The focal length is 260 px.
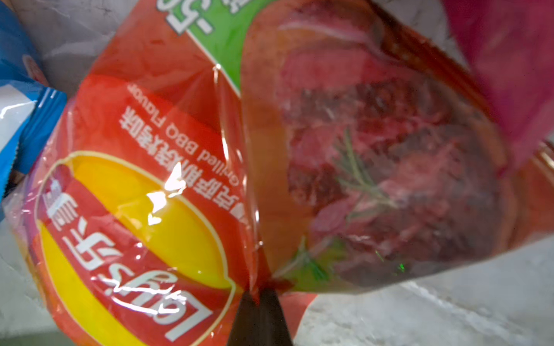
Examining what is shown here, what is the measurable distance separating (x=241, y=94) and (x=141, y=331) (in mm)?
87

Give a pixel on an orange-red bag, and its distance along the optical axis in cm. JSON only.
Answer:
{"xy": [155, 207], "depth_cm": 8.2}

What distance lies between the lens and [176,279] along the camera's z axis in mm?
88

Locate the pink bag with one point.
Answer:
(537, 26)

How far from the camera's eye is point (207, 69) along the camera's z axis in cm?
7.5

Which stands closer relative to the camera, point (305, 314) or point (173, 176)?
point (173, 176)

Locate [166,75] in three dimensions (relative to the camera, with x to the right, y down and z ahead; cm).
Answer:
(-3.4, -2.8, 7.7)

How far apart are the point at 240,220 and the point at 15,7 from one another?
264 millimetres

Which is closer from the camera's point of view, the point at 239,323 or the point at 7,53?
the point at 239,323

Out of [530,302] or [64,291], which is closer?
[64,291]

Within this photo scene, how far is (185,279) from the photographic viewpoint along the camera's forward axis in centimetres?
8.8

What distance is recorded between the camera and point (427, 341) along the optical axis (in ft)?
0.45

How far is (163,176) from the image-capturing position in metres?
0.08

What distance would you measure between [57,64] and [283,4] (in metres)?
0.20

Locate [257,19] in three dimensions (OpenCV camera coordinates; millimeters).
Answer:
(-6, -42, 74)

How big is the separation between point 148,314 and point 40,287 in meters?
0.06

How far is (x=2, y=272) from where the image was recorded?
21.0 centimetres

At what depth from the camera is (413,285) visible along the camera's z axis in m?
0.14

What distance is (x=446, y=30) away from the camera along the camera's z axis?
122 mm
